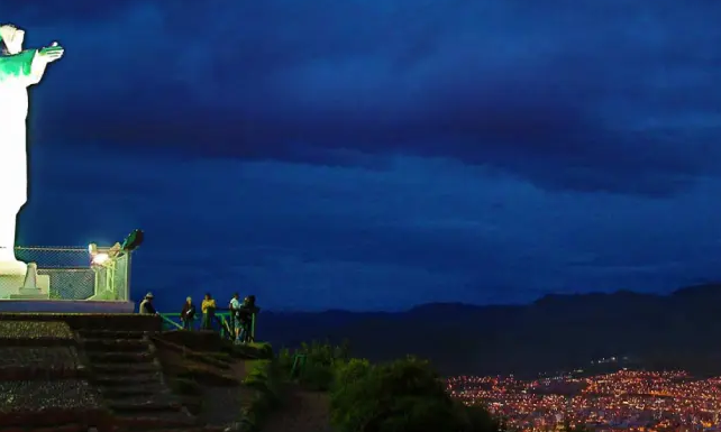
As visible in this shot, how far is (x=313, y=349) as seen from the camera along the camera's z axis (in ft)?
67.2

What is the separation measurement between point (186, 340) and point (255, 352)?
1.85 m

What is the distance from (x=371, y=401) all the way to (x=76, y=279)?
9.73 metres

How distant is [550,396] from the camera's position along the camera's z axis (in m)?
36.4

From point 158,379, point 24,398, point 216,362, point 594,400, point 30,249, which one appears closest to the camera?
point 24,398

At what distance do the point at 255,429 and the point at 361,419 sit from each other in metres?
1.71

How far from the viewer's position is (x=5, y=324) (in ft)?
52.3

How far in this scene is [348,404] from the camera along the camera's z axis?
14678mm

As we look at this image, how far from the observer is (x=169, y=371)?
15323 millimetres

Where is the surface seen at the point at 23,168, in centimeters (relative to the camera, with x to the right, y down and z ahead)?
(-831, -117, 2131)

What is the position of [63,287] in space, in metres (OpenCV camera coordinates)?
(-7.12, 1.72, 20.81)

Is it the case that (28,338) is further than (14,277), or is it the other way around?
(14,277)

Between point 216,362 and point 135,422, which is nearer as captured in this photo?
point 135,422

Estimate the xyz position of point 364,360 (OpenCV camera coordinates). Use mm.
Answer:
(89, 2987, 17718)

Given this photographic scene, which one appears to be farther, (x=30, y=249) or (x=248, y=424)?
(x=30, y=249)

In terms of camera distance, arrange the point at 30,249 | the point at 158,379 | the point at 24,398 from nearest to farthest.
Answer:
the point at 24,398 < the point at 158,379 < the point at 30,249

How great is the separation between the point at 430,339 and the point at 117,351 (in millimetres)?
42294

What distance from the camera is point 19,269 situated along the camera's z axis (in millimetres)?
19862

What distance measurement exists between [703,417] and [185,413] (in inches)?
986

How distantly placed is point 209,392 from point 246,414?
1.84 m

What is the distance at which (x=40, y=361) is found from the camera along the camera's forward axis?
13270 mm

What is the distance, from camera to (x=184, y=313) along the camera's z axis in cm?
2088

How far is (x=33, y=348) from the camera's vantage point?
47.0 ft
